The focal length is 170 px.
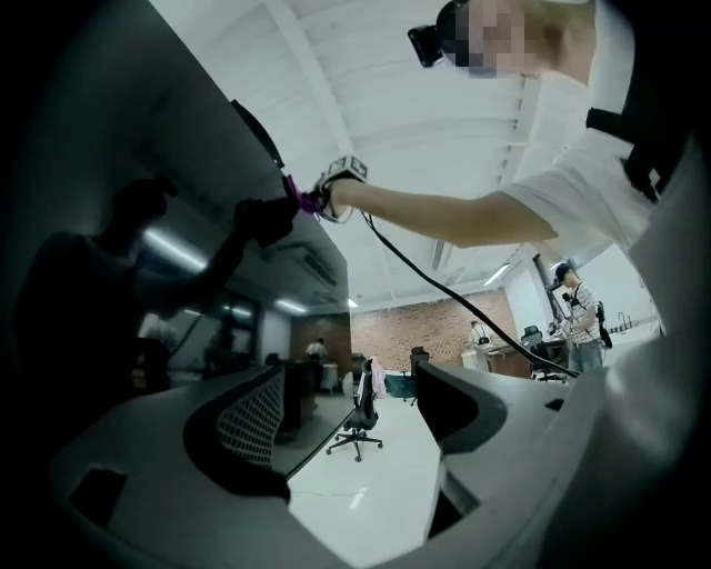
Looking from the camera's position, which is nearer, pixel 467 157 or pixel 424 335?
pixel 467 157

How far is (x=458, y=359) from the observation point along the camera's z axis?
169.46 inches

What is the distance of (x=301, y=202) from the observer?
1.478 feet

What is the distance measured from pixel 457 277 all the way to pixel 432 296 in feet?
3.586

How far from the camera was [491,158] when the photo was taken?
4.406 feet

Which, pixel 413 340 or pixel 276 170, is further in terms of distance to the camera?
pixel 413 340

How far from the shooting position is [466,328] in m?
4.482

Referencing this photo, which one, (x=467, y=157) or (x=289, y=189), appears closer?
(x=289, y=189)

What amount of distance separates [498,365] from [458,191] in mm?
2107

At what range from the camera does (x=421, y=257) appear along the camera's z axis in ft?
10.697

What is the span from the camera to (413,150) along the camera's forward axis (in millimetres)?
1392

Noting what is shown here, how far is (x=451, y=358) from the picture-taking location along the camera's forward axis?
437.2 centimetres

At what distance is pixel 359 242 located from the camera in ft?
9.029

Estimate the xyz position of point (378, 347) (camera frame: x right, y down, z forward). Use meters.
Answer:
(0.725, 1.960, 5.024)

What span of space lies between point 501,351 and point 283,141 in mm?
2890

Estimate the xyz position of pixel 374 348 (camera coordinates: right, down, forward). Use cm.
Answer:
(62.2, 199.8, 503.1)

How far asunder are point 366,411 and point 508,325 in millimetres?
5216

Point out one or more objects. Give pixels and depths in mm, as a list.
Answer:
- distant office chair (362, 417): 1708 mm
